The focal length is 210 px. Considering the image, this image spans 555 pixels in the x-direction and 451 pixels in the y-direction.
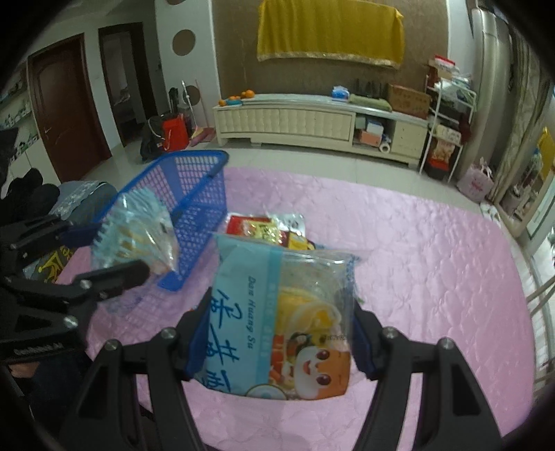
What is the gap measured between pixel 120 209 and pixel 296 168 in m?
1.38

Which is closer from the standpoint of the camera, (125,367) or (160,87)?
(125,367)

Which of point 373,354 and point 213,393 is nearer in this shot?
point 373,354

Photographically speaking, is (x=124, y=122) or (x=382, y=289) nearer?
(x=382, y=289)

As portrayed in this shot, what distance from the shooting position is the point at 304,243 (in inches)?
13.11

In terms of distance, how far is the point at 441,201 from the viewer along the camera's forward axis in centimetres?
114.3

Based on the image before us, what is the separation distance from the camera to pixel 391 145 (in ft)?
4.46

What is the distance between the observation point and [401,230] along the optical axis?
1.266 feet

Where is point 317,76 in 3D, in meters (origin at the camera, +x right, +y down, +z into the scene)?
(0.329, -1.332, 1.398)

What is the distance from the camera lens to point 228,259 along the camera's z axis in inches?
3.92

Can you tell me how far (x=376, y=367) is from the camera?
6.0 cm

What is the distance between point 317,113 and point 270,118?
36.6 centimetres

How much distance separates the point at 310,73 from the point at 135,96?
10.358ft

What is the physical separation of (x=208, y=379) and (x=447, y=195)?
1.74 meters

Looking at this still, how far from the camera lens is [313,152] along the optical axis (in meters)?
1.55

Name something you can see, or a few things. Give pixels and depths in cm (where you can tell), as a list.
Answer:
- shelf rack (447, 121)
- cream TV cabinet (312, 121): 140.8 cm
- pink quilted cover (416, 278): 30.8 cm

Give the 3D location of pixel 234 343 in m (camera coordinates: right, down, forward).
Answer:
(-0.019, 0.047, 0.083)

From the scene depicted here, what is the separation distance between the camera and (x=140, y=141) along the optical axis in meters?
2.29
